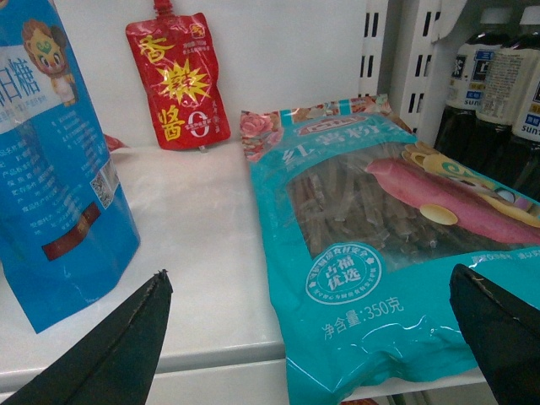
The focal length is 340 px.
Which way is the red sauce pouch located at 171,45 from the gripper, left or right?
Left.
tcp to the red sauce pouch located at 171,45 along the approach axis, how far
14.2 in.
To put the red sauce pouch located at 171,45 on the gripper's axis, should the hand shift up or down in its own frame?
Up.
